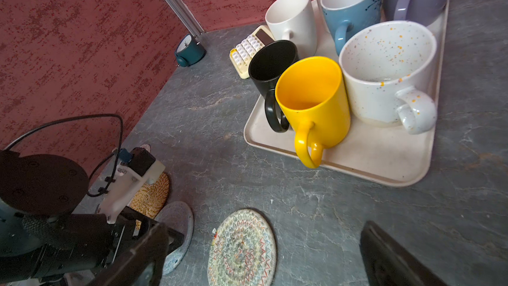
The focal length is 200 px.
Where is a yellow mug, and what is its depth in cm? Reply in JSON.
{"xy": [310, 92], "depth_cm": 28.8}
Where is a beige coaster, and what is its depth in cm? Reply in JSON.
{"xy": [150, 197], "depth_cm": 40.6}
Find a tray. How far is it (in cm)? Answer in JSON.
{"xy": [382, 155], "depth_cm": 24.9}
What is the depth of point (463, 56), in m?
0.267
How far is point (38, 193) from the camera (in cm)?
16.4
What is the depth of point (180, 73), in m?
0.665
